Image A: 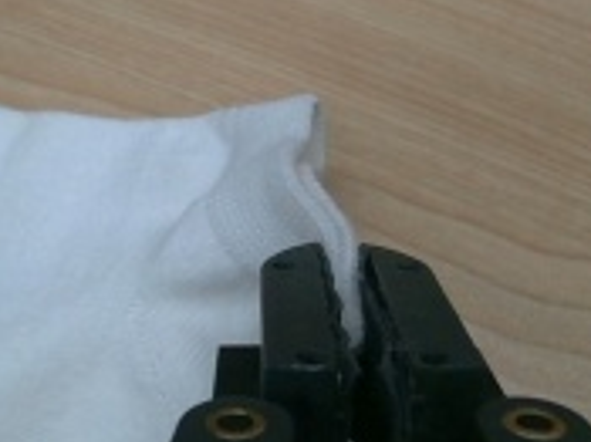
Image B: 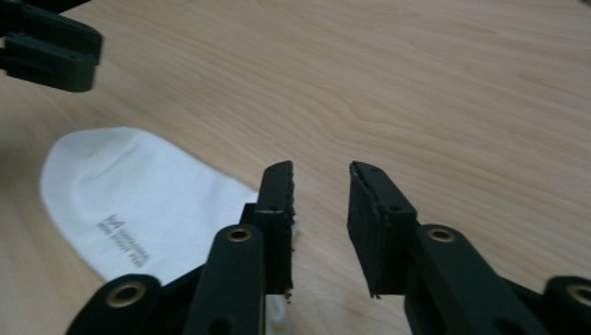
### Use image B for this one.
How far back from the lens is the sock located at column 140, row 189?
The sock located at column 140, row 189 sits 190 millimetres from the camera.

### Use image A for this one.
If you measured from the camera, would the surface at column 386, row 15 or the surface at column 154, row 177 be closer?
Looking at the surface at column 386, row 15 and the surface at column 154, row 177, the camera sits closer to the surface at column 154, row 177.

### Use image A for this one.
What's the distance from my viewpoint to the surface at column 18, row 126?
The camera is separated from the surface at column 18, row 126 by 144 millimetres.

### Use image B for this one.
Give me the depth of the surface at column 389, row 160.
The z-distance from the camera to the surface at column 389, row 160 is 186 millimetres.

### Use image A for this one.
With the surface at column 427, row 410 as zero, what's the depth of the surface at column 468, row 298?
The depth gap between the surface at column 427, row 410 and the farther surface at column 468, row 298 is 57 millimetres.

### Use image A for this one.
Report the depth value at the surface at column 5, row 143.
The distance from the camera to the surface at column 5, row 143 comes out to 141 millimetres.

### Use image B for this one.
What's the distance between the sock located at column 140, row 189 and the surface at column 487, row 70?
The distance separating the sock located at column 140, row 189 and the surface at column 487, row 70 is roughly 264 millimetres.

